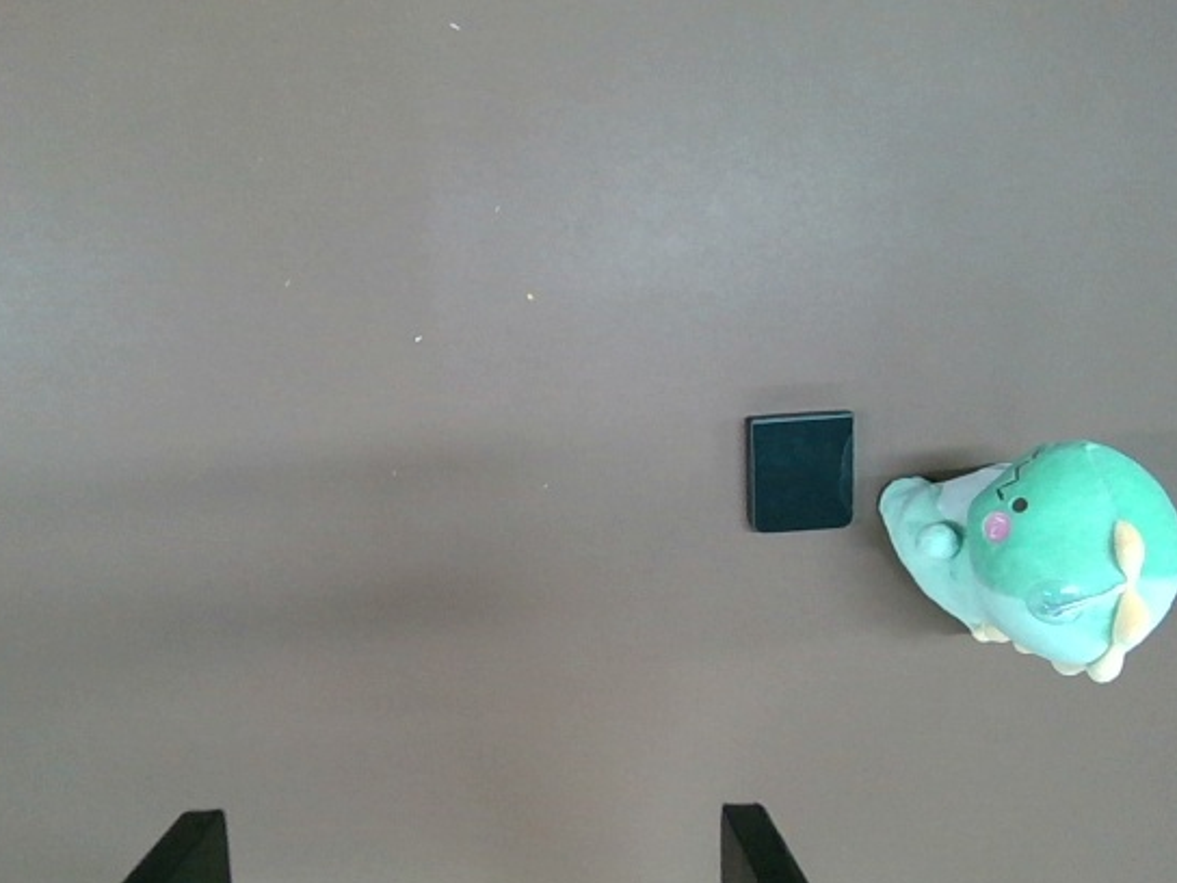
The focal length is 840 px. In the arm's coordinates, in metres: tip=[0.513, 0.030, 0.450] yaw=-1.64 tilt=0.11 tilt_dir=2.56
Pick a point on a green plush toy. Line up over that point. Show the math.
Green plush toy: pixel (1056, 552)
Where the gripper would land: (545, 467)
Gap right in the image ≈ 0.273 m
Gap up in the image ≈ -0.019 m
Image right, in the arm's axes = (cos(yaw), sin(yaw)) = (cos(-1.64), sin(-1.64)) = (-0.069, -0.998)
Image up, in the arm's axes = (-sin(yaw), cos(yaw)) = (0.998, -0.069)
Move = gap right × image right + gap up × image up = 0.273 × (-0.069, -0.998) + (-0.019) × (0.998, -0.069) = (-0.038, -0.271) m
Target = tip + move = (0.513, 0.030) + (-0.038, -0.271) = (0.475, -0.241) m
Length of the move = √((-0.038)² + (-0.271)²) = 0.274 m
Lined up before the move (within 0.02 m)? 0.274 ≥ 0.02, so no
